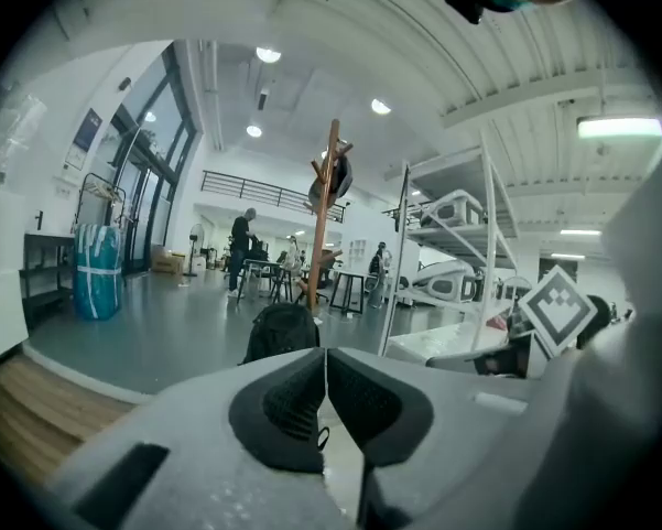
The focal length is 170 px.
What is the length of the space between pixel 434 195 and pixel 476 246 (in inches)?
23.60

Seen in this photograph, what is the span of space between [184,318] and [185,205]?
4.524m

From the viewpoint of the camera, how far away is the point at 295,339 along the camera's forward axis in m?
0.431

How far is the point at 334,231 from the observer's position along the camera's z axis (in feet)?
23.242

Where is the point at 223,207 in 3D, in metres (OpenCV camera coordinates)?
(-3.758, -2.025, 4.996)

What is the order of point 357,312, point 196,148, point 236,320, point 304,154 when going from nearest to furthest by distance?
point 236,320, point 357,312, point 196,148, point 304,154

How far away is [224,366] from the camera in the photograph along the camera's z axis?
3.294 feet

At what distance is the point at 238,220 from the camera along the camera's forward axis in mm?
2677

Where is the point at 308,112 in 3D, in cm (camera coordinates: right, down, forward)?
(-63.3, -468.7, 401.9)

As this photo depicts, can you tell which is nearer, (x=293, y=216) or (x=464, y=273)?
(x=464, y=273)

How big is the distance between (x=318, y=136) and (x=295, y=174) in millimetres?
1781

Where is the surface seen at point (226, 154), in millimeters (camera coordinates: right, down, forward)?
(-3795, -4075, 4786)

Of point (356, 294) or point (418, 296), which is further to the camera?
point (356, 294)

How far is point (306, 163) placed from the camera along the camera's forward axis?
6.372 meters

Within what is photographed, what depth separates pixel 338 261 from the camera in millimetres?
6753

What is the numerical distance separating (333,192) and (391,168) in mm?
7122

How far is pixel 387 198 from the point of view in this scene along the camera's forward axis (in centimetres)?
759.3

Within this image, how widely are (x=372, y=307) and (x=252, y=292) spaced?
2.672 metres

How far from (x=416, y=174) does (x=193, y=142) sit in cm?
622.9

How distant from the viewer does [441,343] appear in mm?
1128

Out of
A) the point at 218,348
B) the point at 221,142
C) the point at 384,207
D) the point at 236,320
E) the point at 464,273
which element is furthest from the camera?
the point at 384,207

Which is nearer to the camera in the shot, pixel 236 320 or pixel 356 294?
pixel 236 320

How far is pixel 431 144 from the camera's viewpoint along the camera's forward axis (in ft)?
4.975
